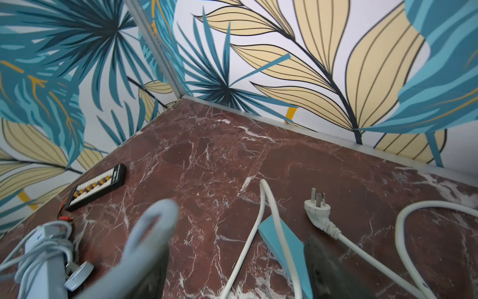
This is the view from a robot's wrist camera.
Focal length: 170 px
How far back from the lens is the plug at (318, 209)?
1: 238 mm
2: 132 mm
1
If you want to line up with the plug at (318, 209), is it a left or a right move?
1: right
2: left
1
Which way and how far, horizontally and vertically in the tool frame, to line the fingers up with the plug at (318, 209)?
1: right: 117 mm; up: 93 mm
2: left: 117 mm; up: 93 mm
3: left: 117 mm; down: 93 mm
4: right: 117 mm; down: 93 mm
4
